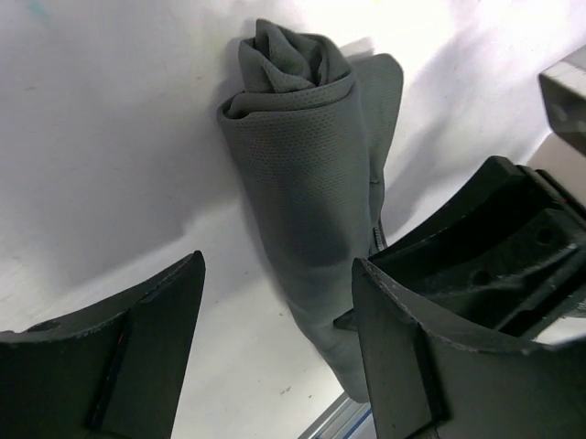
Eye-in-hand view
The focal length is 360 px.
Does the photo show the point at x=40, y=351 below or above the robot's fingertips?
The point at x=40, y=351 appears below the robot's fingertips in the photo.

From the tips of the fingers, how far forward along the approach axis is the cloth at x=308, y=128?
2.4 cm in the pointing direction.

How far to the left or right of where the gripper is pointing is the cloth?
Maybe 1.1 cm to the right.

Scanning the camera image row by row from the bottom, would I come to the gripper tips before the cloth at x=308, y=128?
Yes.

